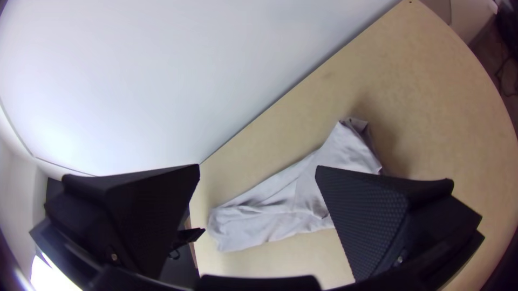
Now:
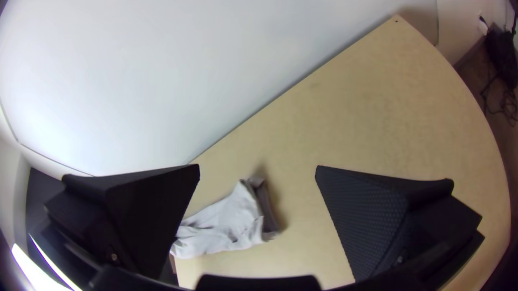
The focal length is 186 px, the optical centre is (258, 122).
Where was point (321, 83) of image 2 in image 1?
[335, 72]
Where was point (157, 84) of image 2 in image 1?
[163, 86]
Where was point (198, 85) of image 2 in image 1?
[206, 83]
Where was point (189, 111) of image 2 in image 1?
[200, 109]
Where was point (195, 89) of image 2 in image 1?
[203, 87]
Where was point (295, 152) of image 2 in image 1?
[312, 146]
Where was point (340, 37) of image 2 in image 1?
[352, 21]
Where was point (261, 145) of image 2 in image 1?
[277, 140]
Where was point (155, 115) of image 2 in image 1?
[166, 116]
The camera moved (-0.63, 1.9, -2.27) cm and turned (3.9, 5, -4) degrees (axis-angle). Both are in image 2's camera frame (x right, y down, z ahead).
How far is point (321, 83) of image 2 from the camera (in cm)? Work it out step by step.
Match in image 1: (335, 72)
Lens distortion: too large to triangulate
Depth by eye: about 43.1 cm
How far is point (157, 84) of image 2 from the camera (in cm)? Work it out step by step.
Match in image 1: (163, 86)
Lens distortion: too large to triangulate
Depth by eye: about 44.4 cm
